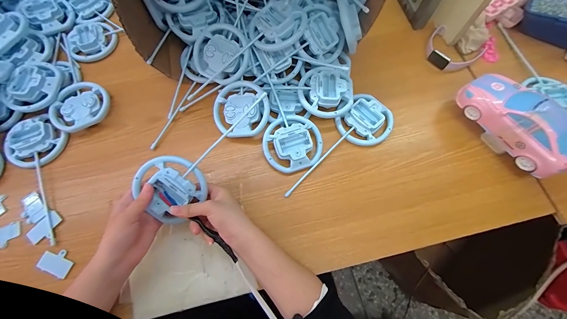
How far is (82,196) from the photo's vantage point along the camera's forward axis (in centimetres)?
41.8

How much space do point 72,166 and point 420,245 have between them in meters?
0.610

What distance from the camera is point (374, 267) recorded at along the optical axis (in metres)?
1.027

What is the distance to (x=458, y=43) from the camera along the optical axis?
0.523 meters

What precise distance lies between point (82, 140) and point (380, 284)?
3.543 feet

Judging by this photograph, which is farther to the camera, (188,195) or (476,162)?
(476,162)

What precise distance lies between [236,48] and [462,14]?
0.444 m

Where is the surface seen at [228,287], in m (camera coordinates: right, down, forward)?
(-0.082, 0.192, 0.371)

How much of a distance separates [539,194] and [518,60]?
287 mm

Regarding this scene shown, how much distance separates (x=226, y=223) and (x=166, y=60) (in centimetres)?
33.2

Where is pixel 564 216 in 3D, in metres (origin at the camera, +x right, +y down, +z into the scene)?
(0.459, 0.093, 0.407)

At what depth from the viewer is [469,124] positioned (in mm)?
471

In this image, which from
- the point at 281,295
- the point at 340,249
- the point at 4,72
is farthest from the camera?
the point at 4,72

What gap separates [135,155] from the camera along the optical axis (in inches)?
17.17

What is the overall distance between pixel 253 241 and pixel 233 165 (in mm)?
147

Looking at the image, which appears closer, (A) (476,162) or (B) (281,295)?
(B) (281,295)

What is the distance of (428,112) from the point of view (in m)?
0.478

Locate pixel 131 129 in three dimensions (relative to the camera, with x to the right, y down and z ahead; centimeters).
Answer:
(-28.3, -5.6, 46.1)

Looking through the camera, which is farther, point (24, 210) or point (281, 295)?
point (24, 210)

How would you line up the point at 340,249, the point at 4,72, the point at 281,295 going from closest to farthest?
1. the point at 281,295
2. the point at 340,249
3. the point at 4,72

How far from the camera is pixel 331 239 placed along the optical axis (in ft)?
1.316

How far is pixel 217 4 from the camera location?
45.5 centimetres

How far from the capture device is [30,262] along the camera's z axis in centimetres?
38.6
